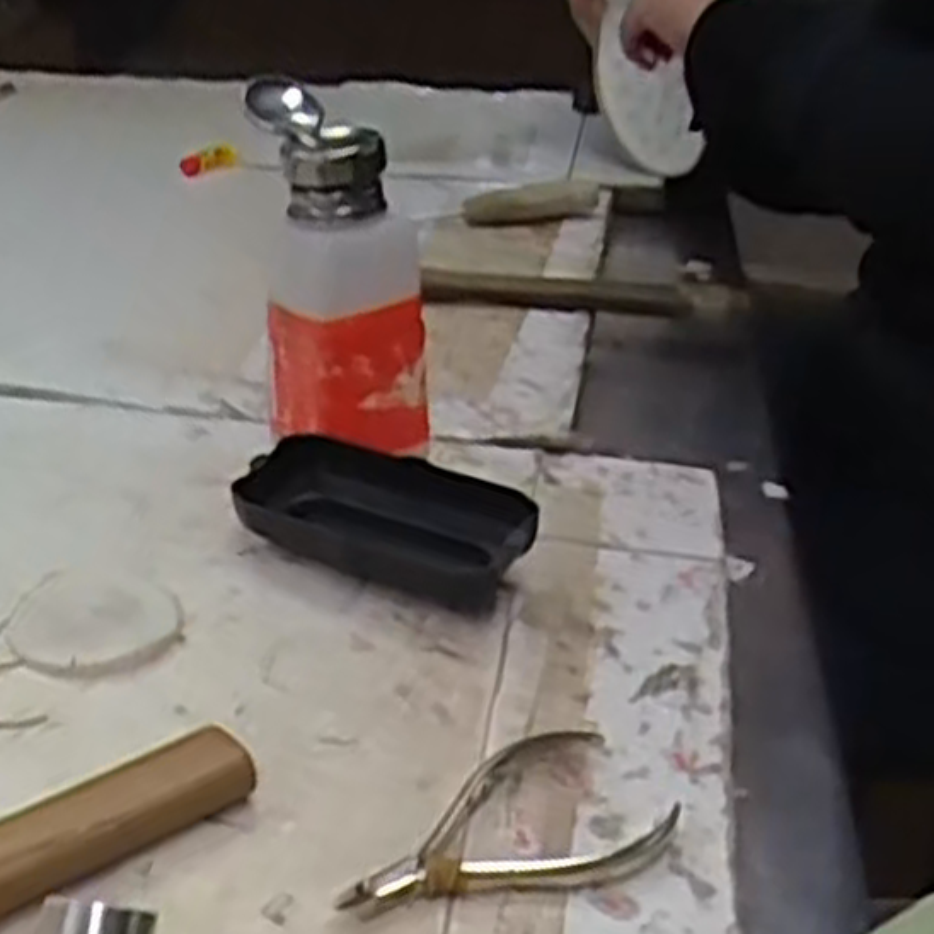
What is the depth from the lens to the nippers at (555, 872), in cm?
35.0
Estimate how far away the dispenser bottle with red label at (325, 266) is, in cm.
52.2
